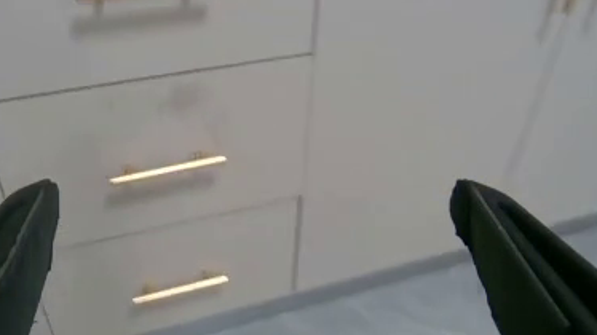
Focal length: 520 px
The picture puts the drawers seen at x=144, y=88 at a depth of 637 millimeters.
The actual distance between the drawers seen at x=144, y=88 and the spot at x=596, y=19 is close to 773 millimeters.
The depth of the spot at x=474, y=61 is 899 millimeters.
